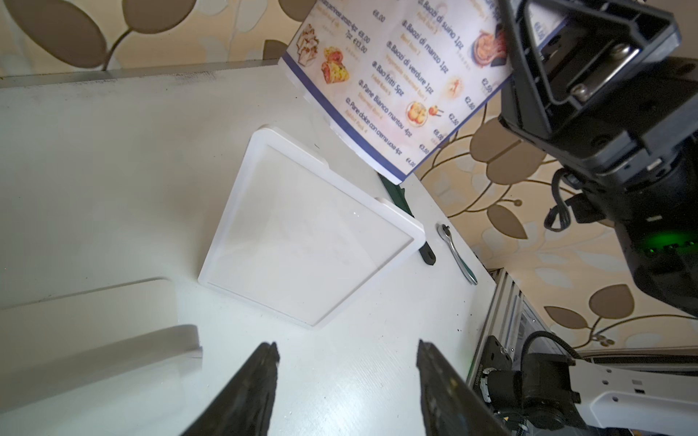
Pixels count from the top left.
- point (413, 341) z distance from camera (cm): 42
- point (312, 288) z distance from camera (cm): 28
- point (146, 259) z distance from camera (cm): 28
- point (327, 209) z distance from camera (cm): 21
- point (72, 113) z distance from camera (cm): 30
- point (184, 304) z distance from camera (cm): 28
